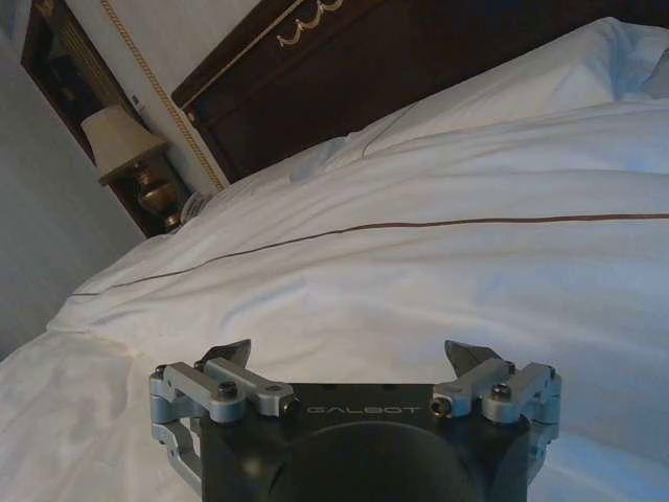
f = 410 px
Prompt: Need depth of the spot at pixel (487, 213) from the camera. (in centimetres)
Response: Around 33.4 centimetres

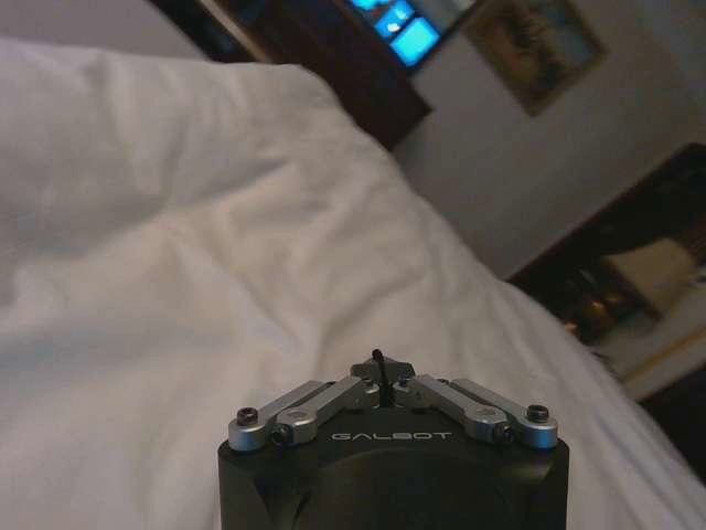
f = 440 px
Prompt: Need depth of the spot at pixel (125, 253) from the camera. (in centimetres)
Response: Around 26.8 centimetres

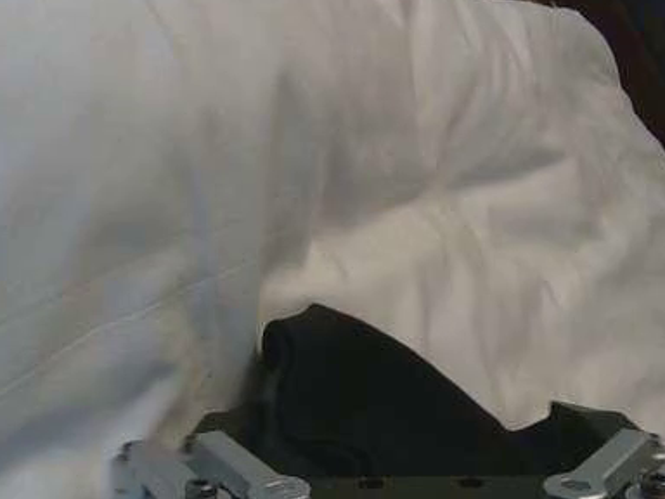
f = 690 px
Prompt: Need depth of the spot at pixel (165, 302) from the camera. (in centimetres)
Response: Around 16.9 centimetres

